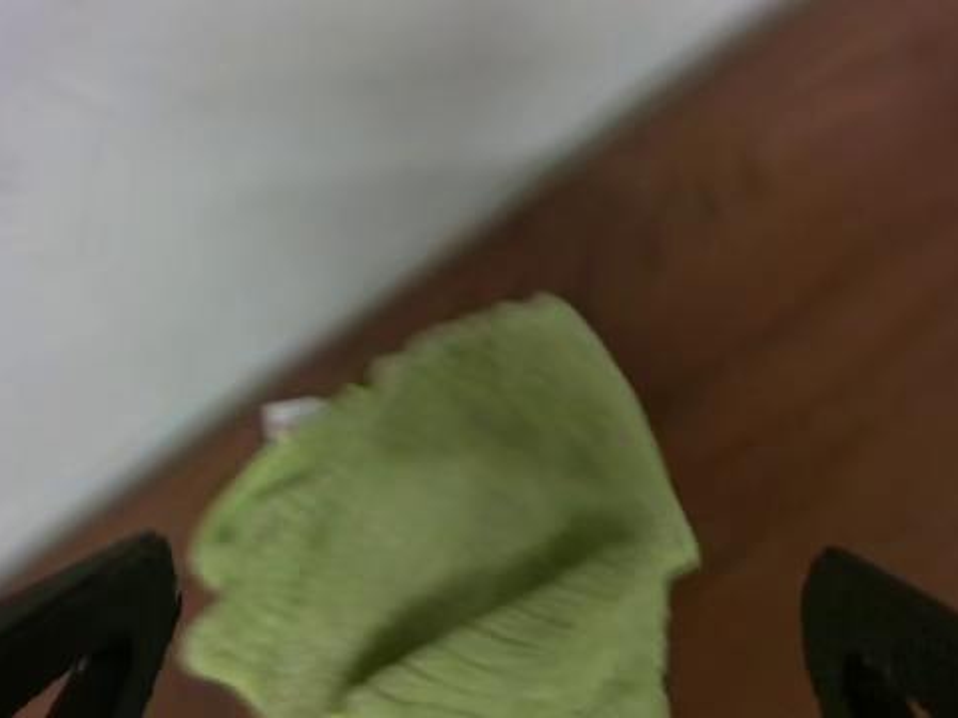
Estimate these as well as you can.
the green cloth located at [444, 549] forward distance from tips along the gripper's axis:
83 mm
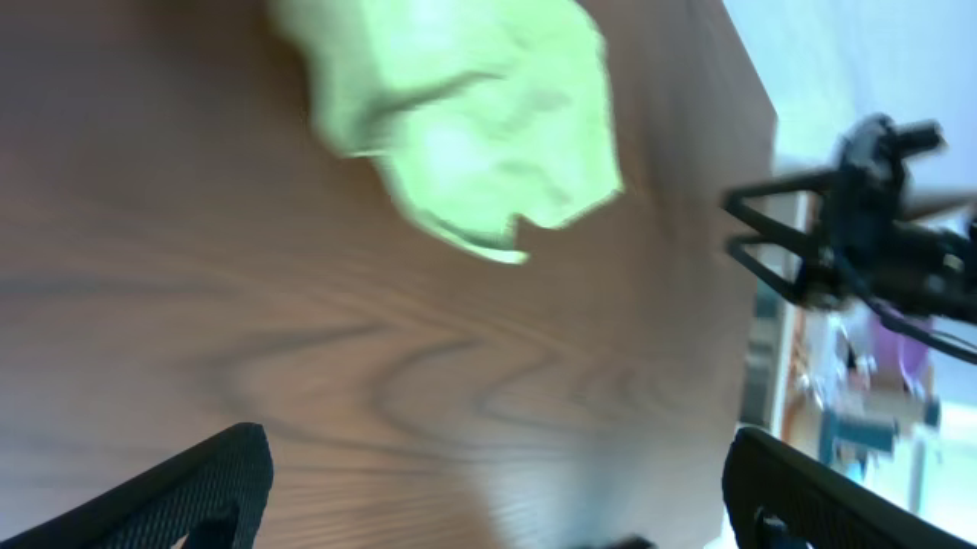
the green cloth located at [460, 83] forward distance from tips along the gripper's axis:
285 mm
